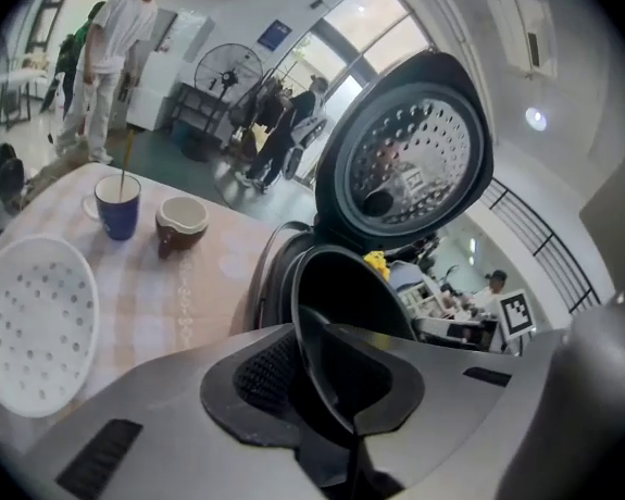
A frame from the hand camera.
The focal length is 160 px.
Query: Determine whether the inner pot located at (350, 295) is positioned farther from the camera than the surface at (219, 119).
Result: no
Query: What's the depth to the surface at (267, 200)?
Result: 2.16 metres
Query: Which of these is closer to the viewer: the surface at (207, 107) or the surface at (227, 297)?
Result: the surface at (227, 297)
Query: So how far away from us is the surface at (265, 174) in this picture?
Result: 2.37 metres
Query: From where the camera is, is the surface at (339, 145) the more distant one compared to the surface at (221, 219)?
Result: no
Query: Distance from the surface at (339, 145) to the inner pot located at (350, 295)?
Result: 0.16 metres
